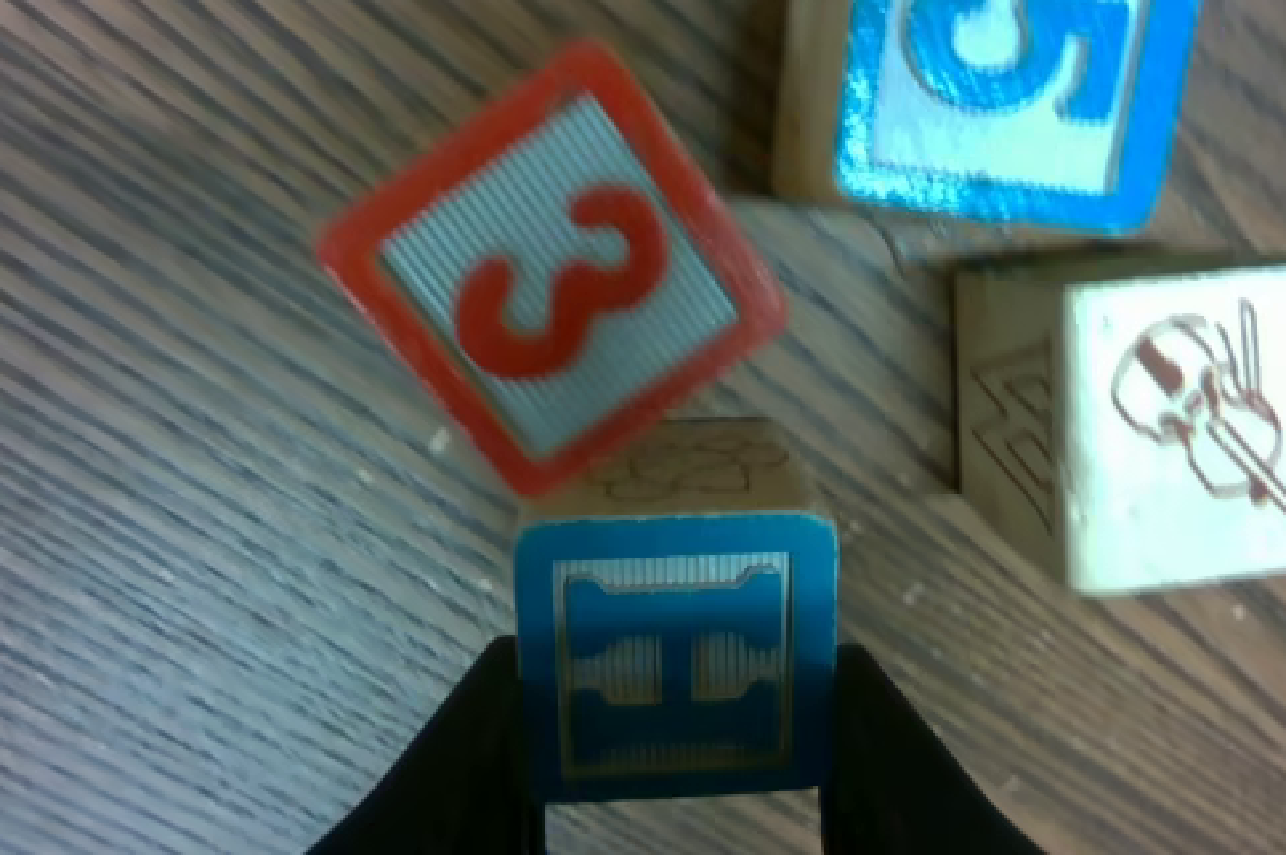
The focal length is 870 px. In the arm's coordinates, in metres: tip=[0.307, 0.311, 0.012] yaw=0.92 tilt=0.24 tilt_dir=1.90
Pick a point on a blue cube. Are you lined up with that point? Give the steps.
Blue cube: at (676, 558)
Where the gripper would land: (705, 689)
Error right in the image ≈ -0.005 m
Error up in the image ≈ 0.021 m
Image right, in the arm's axes = (cos(yaw), sin(yaw)) = (cos(0.92), sin(0.92)) = (0.606, 0.796)
Image up, in the arm's axes = (-sin(yaw), cos(yaw)) = (-0.796, 0.606)
Move = error right × image right + error up × image up = -0.005 × (0.606, 0.796) + 0.021 × (-0.796, 0.606) = (-0.020, 0.009) m
Target = tip + move = (0.307, 0.311) + (-0.020, 0.009) = (0.287, 0.320) m
Distance to move = √((-0.020)² + 0.009²) = 0.022 m
Lined up (within 0.02 m)? 0.022 ≥ 0.02, so no
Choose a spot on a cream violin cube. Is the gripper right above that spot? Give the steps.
Cream violin cube: at (1154, 367)
Where the gripper would land: (705, 689)
Error right in the image ≈ 0.040 m
Error up in the image ≈ 0.038 m
Image right, in the arm's axes = (cos(yaw), sin(yaw)) = (cos(0.92), sin(0.92)) = (0.606, 0.796)
Image up, in the arm's axes = (-sin(yaw), cos(yaw)) = (-0.796, 0.606)
Move = error right × image right + error up × image up = 0.040 × (0.606, 0.796) + 0.038 × (-0.796, 0.606) = (-0.006, 0.055) m
Target = tip + move = (0.307, 0.311) + (-0.006, 0.055) = (0.301, 0.366) m
Distance to move = √((-0.006)² + 0.055²) = 0.055 m
Lined up (within 0.02 m)? 0.055 ≥ 0.02, so no
